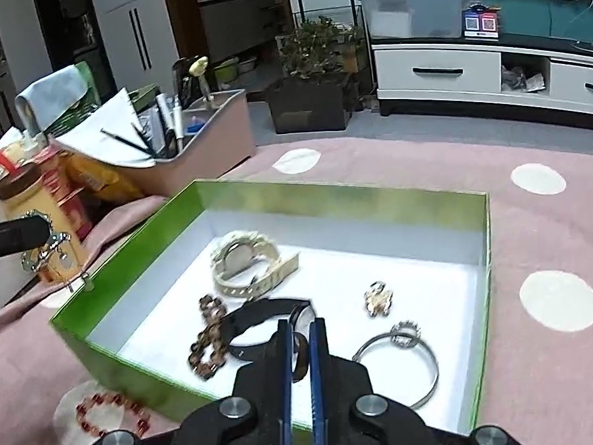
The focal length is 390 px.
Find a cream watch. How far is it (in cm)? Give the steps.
Location: (237, 251)
Edge pixels: (212, 265), (298, 265)
Apparent span = 298 − 212 = 86 px
True span ≈ 7.6 cm
Depth = focal length × true span / apparent span = 390 × 7.6 / 86 = 34.5 cm
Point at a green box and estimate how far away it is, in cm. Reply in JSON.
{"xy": [435, 230], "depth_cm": 30.2}
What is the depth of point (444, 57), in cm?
153.2
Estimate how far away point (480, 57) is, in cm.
146.1
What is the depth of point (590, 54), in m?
1.216
